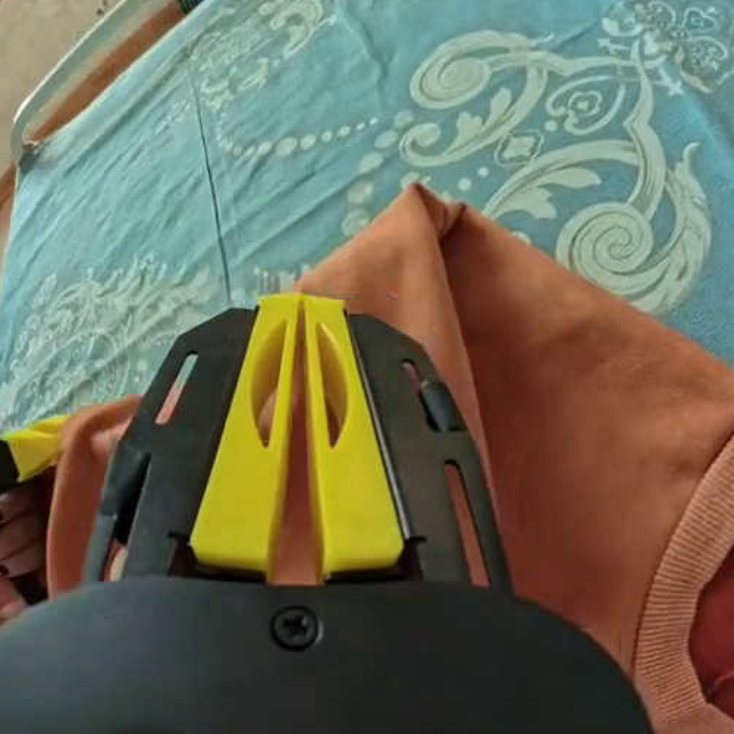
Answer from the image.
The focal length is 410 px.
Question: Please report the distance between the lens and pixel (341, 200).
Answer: It's roughly 30.3 centimeters from the lens.

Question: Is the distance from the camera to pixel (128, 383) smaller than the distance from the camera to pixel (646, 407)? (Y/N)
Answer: N

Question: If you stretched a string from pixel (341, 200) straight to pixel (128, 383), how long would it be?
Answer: approx 25.6 centimeters

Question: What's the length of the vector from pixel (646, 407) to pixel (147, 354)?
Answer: Looks like 37.8 centimeters.

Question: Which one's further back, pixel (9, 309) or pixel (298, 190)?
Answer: Farther: pixel (9, 309)

